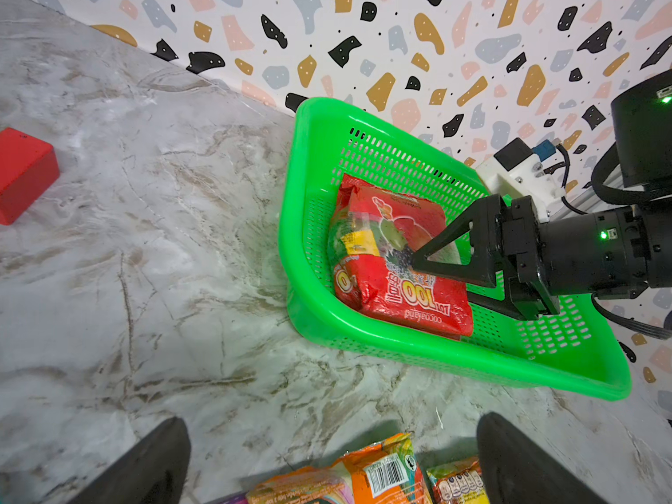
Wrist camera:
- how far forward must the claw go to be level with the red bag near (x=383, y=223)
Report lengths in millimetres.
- 215 mm forward.
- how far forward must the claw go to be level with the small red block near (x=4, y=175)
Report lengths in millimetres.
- 135 mm forward.
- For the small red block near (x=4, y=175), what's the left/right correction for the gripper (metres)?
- It's 0.213 m left.
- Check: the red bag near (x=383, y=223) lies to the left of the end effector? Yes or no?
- No
